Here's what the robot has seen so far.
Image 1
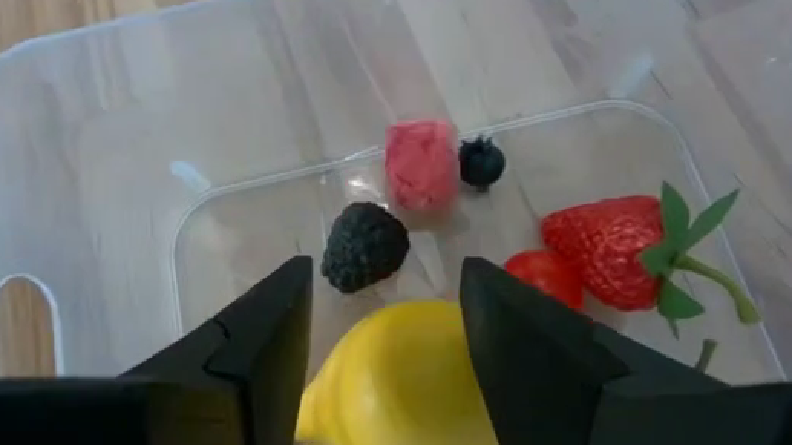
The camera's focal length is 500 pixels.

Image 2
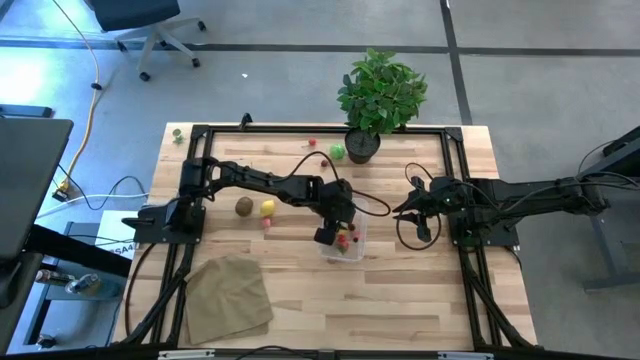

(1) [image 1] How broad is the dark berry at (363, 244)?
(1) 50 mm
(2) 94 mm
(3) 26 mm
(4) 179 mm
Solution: 3
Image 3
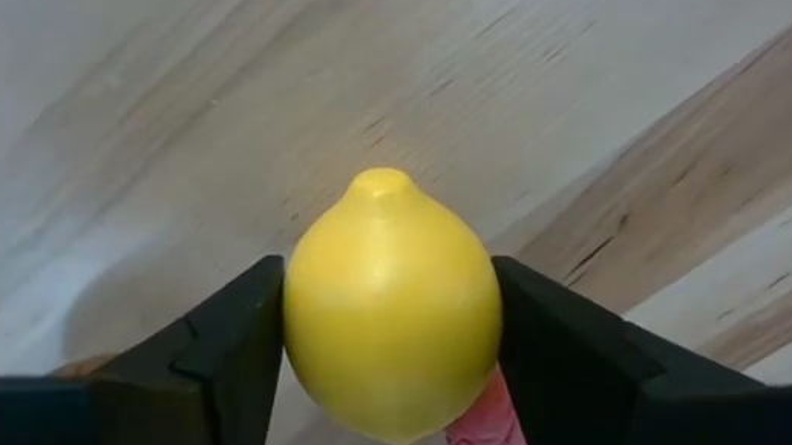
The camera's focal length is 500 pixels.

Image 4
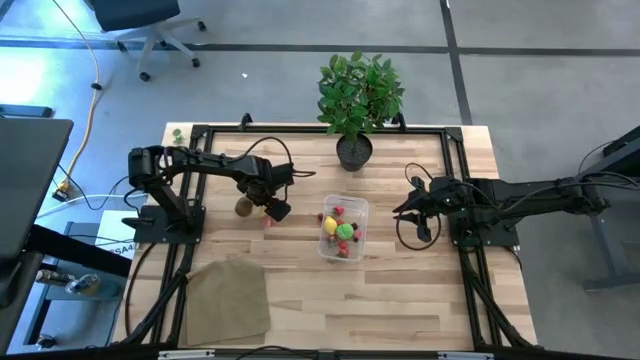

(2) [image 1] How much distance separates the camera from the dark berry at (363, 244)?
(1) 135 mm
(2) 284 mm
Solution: 1
